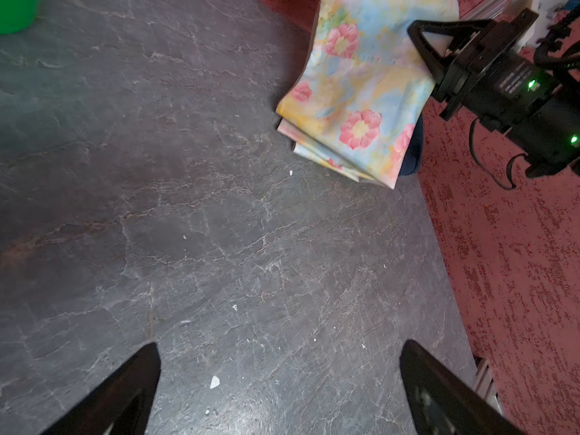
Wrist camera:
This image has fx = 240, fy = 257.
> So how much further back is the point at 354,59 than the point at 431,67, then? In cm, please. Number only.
5.0
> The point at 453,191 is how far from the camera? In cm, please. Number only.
64.5
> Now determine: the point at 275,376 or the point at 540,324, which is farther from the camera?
point at 540,324
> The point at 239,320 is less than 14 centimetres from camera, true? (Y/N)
N.
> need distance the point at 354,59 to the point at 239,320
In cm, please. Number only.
33.6
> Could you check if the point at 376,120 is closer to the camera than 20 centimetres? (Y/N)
N.
